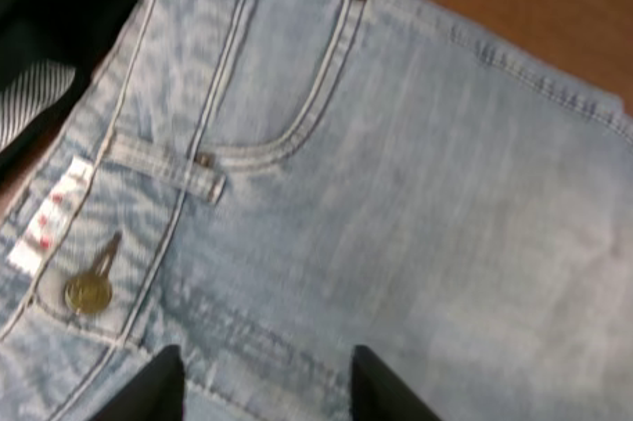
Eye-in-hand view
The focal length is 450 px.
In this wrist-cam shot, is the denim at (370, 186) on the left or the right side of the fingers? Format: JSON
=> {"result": "right"}
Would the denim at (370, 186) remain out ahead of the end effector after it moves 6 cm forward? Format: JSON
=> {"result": true}
